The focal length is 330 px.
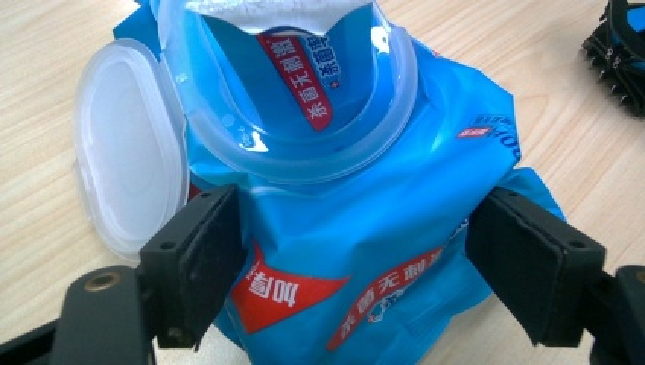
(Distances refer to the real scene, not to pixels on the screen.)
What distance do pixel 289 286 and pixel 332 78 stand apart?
50mm

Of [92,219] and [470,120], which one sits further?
[92,219]

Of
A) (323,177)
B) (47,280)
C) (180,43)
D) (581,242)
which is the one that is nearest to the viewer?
(581,242)

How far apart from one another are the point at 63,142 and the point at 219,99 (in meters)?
0.132

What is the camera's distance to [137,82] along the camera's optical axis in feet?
0.391

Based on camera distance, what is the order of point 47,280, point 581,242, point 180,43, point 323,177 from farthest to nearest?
point 47,280, point 180,43, point 323,177, point 581,242

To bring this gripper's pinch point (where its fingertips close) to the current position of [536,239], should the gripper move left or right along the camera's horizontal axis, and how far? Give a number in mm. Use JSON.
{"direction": "right", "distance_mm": 35}

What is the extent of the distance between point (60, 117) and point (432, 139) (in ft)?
0.632

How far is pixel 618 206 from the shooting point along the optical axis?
0.519ft

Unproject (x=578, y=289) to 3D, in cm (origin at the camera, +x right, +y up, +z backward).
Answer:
(5.0, -2.1, -6.4)

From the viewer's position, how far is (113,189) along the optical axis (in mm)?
125

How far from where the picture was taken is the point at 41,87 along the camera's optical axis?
0.185 metres

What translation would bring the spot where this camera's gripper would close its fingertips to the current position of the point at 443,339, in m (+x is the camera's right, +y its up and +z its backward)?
(0.038, -0.054, -0.016)

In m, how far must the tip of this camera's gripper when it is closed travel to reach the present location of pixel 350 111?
0.039

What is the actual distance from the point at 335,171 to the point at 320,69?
0.081ft

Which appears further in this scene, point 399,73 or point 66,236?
point 66,236

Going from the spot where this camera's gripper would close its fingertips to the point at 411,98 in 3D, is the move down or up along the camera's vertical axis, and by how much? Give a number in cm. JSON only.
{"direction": "up", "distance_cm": 3.0}

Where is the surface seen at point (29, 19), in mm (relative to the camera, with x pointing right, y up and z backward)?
(-188, 105, -211)

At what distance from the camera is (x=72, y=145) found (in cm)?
16.7

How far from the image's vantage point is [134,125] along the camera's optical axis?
119 millimetres

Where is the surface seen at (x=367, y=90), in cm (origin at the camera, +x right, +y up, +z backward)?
(1.1, 2.4, -8.4)

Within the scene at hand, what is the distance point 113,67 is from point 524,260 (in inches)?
5.96

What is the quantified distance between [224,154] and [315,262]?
37mm

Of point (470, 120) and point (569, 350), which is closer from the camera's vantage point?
point (470, 120)

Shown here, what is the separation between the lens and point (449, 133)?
91 mm

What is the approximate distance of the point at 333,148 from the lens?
8.4 cm

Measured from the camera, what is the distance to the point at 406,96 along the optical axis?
0.087 m
